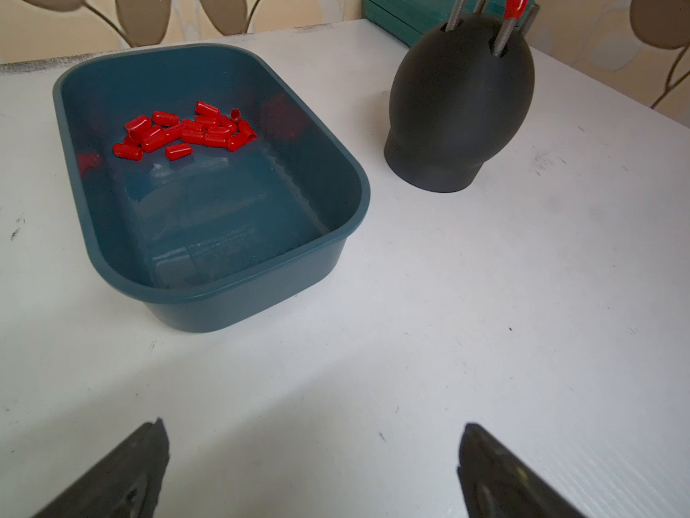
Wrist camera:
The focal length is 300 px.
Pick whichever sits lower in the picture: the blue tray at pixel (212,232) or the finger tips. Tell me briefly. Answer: The finger tips are lower in the picture.
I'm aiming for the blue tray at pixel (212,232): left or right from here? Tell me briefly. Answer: I'm going with left.
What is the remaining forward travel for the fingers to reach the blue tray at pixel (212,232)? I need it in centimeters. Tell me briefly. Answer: I'd say 16.6 cm.
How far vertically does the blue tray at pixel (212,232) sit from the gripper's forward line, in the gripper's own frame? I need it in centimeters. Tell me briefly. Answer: Move 0.3 cm up.
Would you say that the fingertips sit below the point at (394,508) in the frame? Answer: No.
